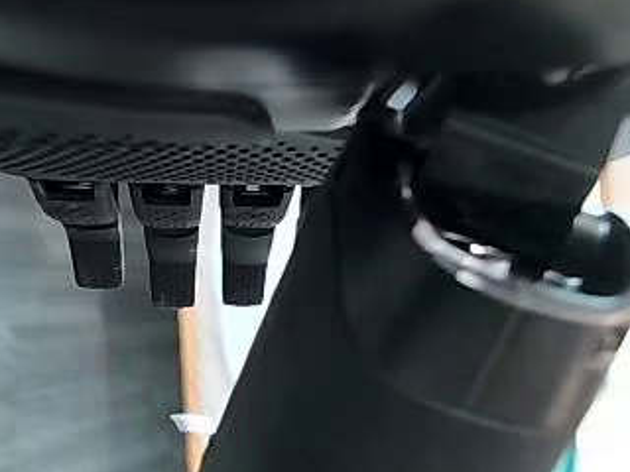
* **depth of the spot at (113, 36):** 0.05 meters
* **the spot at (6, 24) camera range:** 0.05 meters
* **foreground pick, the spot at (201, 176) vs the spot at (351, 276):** The spot at (351, 276)
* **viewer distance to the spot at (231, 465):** 0.07 meters
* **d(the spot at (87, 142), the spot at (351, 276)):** 0.04 meters
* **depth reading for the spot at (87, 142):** 0.07 meters
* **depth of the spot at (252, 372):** 0.07 meters
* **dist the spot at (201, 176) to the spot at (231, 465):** 0.04 meters
